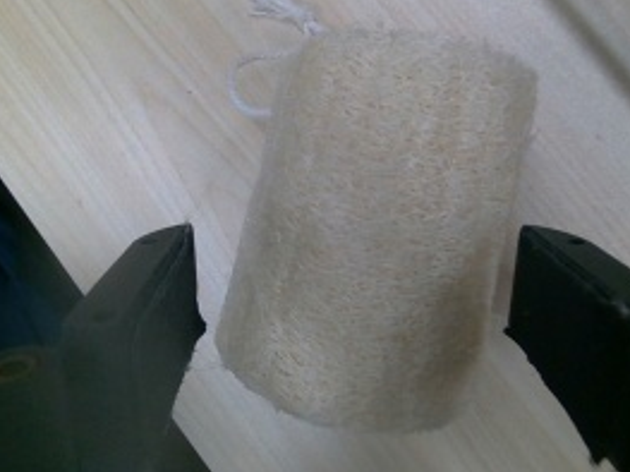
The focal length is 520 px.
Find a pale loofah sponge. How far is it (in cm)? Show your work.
Location: (362, 279)
Edges: (328, 423), (424, 34)
Size in the image = √((424 - 328)² + (423 - 34)²) = 401 px
Actual size ≈ 7.9 cm
Distance from the camera = focal length · actual size / size in the image = 520 · 7.9 / 401 = 10.2 cm
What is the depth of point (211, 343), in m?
0.186
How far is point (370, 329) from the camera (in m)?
0.103
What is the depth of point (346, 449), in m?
0.175
